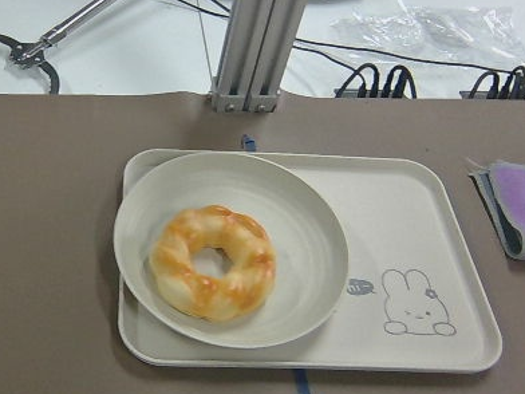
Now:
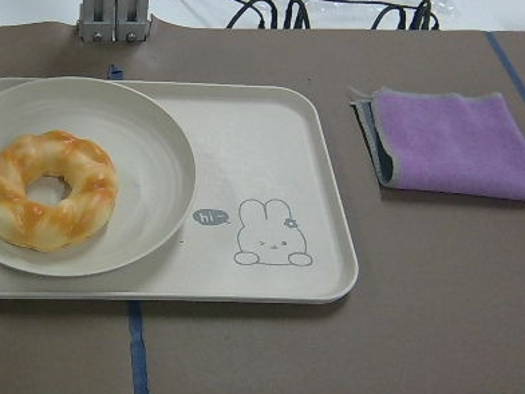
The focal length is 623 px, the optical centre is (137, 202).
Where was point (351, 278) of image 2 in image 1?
[496, 349]
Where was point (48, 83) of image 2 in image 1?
[197, 157]
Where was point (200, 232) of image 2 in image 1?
[349, 302]
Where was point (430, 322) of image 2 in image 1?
out of view
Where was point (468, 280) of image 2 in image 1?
out of view
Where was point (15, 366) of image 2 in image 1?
out of view
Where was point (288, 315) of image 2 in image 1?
[440, 384]
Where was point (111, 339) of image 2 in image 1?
out of view
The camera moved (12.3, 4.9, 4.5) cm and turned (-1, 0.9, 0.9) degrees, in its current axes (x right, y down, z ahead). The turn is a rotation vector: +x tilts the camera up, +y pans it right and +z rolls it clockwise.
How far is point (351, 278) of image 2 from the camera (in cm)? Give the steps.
In image 1: (496, 349)
Lens distortion: small
Without the rotation = (496, 349) rotated by (1, -0.9, -0.9) degrees = (484, 331)
Disparity in x = 484 - 351 = 133 px
Pixels from centre = 484 - 137 = 347 px
Depth = (focal length * move right - pixels from centre * move ahead) / disparity = (623 * 12.3 - 347 * 4.5) / 133 = (7662.9 - 1561.5) / 133 = 6101.4 / 133 = 45.9 cm
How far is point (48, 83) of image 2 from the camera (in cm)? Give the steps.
In image 1: (197, 157)
Lens distortion: small
Without the rotation = (197, 157) rotated by (1, -0.9, -0.9) degrees = (186, 145)
Disparity in x = 186 - 48 = 138 px
Pixels from centre = 186 - 137 = 49 px
Depth = (focal length * move right - pixels from centre * move ahead) / disparity = (623 * 12.3 - 49 * 4.5) / 138 = (7662.9 - 220.5) / 138 = 7442.4 / 138 = 53.9 cm
